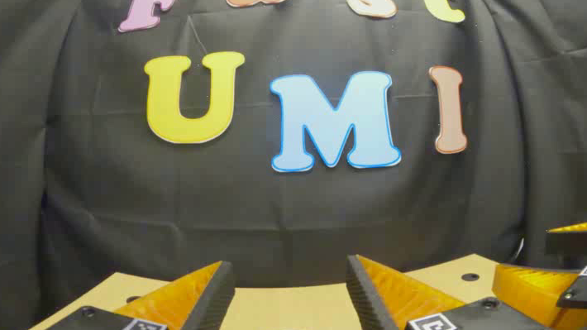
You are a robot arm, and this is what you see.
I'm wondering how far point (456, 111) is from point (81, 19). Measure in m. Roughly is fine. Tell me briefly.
Close to 1.33 m.
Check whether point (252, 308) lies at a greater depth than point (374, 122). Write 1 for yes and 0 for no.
0
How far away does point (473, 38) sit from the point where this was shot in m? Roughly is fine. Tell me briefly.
It's roughly 0.62 m from the lens.
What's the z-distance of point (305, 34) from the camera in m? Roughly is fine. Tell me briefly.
0.62 m, roughly.
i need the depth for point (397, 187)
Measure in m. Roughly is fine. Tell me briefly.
Approximately 0.63 m.
